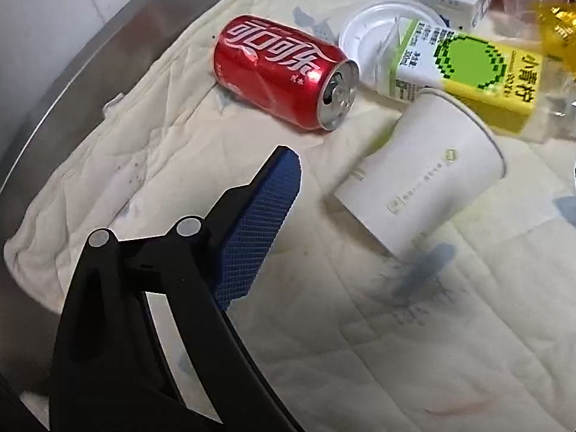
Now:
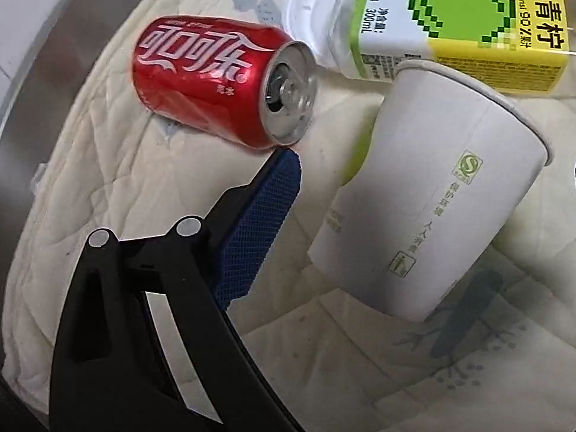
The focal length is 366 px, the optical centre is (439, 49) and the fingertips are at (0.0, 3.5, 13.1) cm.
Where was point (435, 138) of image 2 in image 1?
[433, 136]
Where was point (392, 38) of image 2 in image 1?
[419, 73]
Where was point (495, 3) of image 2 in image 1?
[492, 64]
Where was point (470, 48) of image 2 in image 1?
[469, 90]
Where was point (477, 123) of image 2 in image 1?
[462, 134]
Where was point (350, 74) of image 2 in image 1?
[383, 92]
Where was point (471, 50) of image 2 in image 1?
[469, 92]
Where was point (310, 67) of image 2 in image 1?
[354, 81]
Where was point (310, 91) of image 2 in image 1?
[350, 98]
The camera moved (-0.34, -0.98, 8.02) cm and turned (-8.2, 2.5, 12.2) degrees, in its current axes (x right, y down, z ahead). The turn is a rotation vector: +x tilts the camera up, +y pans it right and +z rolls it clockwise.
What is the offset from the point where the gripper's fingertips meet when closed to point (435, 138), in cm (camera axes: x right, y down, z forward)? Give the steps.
In image 1: (433, 136)
Lens distortion: small
Corrected for the turn = (433, 136) rotated by (8.2, -2.5, -12.2) degrees = (430, 84)
Shift in y = 84 - 138 = -54 px
Pixels from centre = 84 - 49 = 35 px
Depth = (focal length * move down - pixels from centre * move ahead) / shift = (366 * (-0.98) - 35 * 8.02) / (-54) = (-358.68 - 280.7) / (-54) = -639.38 / (-54) = 11.8 cm
Right of the camera = (x - centre x) * depth / focal length = (435 - 439) * 11.8 / 366 = -0.1 cm
Down from the camera = (y - centre y) * depth / focal length = (138 - 49) * 11.8 / 366 = 2.9 cm
From the fingertips = (right, down, depth) - fingertips = (-0.1, 2.9, 11.8) - (0.0, 3.5, 13.1) = (-0.1, -0.6, -1.3) cm
Between the fingers? yes
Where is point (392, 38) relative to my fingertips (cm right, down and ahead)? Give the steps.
In image 1: (419, 73)
Lens distortion: too large to triangulate
Estimated depth ≈ 16.1 cm
Right of the camera = (x - centre x) * depth / focal length = (392 - 439) * 16.1 / 366 = -2.1 cm
Down from the camera = (y - centre y) * depth / focal length = (38 - 49) * 16.1 / 366 = -0.5 cm
From the fingertips = (right, down, depth) - fingertips = (-2.1, -0.5, 16.1) - (0.0, 3.5, 13.1) = (-2.1, -4.0, 3.0) cm
Between the fingers? no
